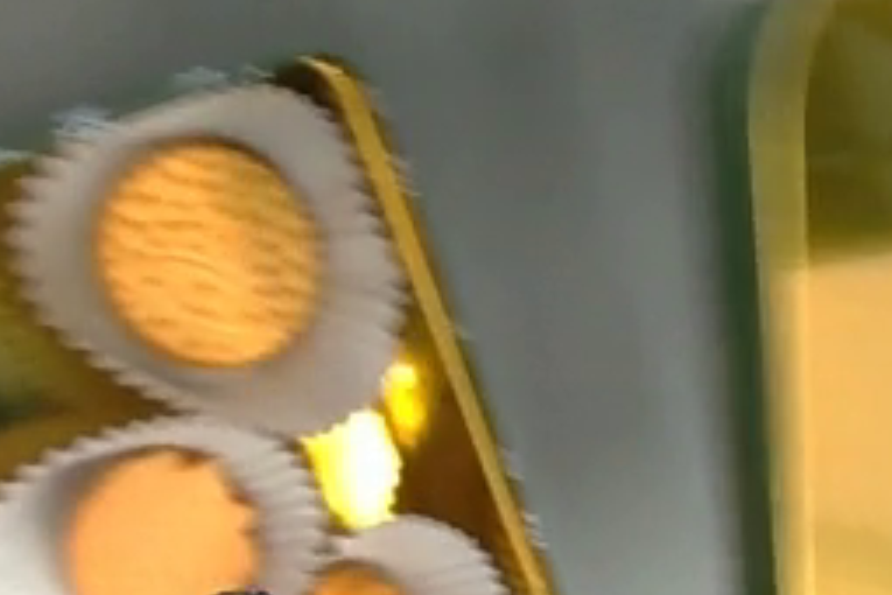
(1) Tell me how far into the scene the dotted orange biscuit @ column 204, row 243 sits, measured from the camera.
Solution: Approximately 11.5 inches
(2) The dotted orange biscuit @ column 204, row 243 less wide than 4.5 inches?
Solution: Yes
